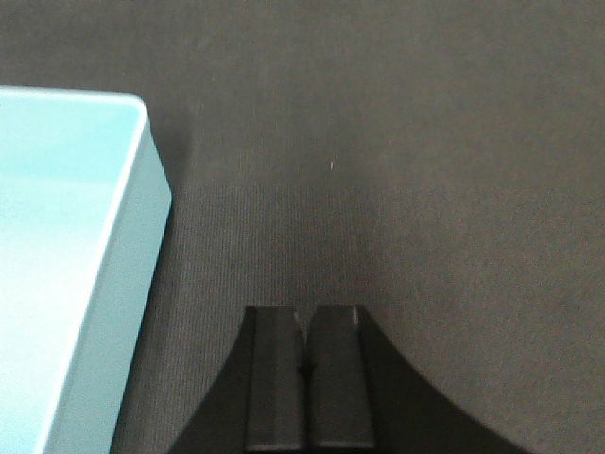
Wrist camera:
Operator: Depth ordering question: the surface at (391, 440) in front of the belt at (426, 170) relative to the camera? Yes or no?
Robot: Yes.
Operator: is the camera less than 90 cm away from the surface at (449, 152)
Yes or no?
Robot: Yes.
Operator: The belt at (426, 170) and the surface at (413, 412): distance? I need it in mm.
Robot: Just about 319 mm.
